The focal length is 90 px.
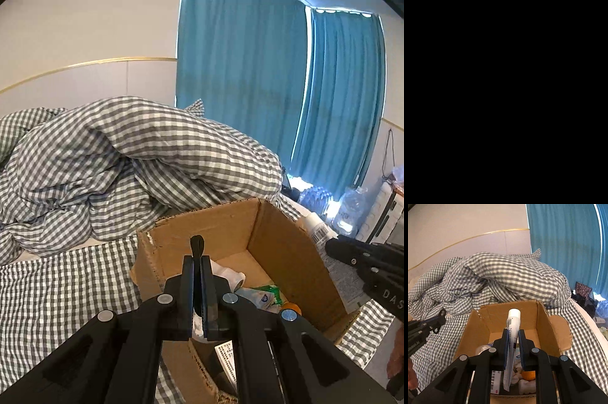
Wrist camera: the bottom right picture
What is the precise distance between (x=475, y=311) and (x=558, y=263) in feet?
4.915

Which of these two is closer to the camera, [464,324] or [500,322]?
[500,322]

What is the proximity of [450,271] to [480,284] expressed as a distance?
0.211 meters

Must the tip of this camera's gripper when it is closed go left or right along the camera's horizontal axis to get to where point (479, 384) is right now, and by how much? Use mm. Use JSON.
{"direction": "left", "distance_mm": 26}

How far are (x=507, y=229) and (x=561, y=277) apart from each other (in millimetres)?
1104

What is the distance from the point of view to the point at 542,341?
29.7 centimetres

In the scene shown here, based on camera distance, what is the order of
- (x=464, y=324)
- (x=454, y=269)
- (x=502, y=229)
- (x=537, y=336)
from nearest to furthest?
(x=537, y=336), (x=454, y=269), (x=464, y=324), (x=502, y=229)

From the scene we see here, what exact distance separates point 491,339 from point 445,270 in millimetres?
568

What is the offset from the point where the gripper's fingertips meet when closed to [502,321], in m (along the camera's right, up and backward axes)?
(-0.029, -0.029, -0.251)

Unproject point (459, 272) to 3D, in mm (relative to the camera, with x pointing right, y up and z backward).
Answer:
(-248, 163, -425)

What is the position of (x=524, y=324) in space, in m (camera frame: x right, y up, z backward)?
(0.068, -0.084, -0.381)

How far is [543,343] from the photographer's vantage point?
0.921ft

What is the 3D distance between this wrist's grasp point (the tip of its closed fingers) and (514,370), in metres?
0.186

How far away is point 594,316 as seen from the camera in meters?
1.018

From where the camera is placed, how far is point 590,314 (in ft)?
3.486

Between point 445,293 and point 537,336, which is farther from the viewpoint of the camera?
point 445,293

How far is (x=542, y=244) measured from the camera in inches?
44.30

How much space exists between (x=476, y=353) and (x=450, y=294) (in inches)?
16.47

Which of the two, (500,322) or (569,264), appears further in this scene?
(569,264)

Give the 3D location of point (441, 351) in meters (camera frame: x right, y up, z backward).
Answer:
(-0.339, -0.232, -0.348)

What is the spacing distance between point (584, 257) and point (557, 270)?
658mm

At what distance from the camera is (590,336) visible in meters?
0.271

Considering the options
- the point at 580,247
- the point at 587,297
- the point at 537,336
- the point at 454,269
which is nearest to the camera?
the point at 537,336

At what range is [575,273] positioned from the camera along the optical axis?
1.370 metres

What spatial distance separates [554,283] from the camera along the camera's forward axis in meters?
0.321

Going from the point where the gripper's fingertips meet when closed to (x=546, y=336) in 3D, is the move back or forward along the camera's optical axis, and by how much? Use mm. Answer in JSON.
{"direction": "forward", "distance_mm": 121}

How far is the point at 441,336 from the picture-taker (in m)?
0.442
